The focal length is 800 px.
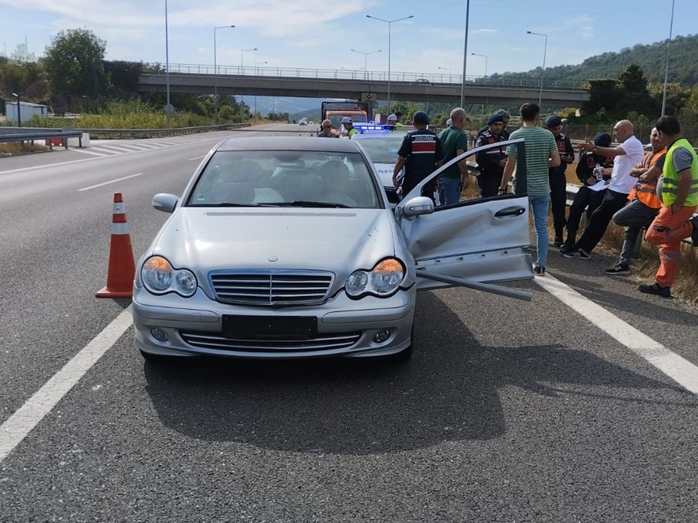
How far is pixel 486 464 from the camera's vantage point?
374cm

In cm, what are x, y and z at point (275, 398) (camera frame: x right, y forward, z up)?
(-42, 464, -79)

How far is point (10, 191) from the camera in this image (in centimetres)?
1593

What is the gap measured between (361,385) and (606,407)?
4.75 feet

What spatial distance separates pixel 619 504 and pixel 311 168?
12.3 ft

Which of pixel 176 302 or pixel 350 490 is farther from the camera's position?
pixel 176 302

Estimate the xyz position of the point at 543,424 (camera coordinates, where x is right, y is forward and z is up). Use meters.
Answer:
(1.04, 4.26, -0.87)

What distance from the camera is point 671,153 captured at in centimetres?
740

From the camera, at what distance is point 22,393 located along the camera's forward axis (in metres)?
4.63

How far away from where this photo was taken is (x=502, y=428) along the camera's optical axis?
13.8 feet

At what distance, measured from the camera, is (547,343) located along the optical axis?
232 inches

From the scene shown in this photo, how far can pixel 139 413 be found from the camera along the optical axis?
4.35m

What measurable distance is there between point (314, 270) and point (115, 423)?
140cm

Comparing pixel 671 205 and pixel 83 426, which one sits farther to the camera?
pixel 671 205

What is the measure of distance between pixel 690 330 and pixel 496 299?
1.76 m

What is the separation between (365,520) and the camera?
3.21m

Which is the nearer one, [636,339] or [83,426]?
[83,426]

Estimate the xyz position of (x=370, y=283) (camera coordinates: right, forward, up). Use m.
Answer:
(0.13, 4.88, -0.14)

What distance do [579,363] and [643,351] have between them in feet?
2.08

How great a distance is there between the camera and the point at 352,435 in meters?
4.09

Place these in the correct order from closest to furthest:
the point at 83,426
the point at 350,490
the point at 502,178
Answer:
the point at 350,490, the point at 83,426, the point at 502,178

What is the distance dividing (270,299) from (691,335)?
11.4 feet

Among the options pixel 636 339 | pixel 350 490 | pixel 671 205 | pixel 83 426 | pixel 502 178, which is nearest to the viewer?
pixel 350 490
